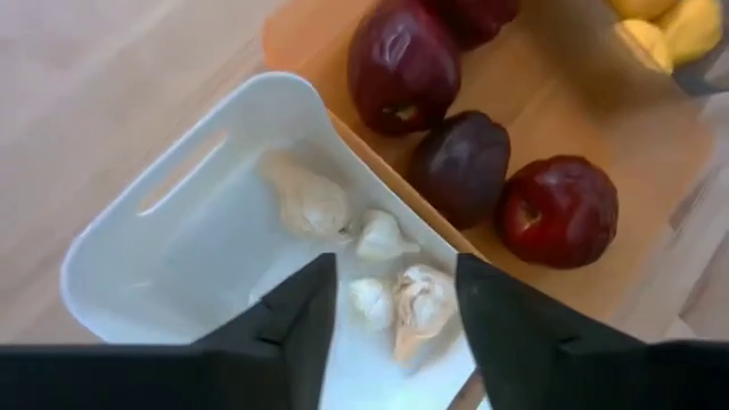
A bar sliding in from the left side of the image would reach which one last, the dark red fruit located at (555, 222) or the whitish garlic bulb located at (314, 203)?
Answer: the dark red fruit
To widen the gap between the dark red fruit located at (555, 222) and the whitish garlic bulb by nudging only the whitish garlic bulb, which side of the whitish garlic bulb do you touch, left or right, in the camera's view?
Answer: right
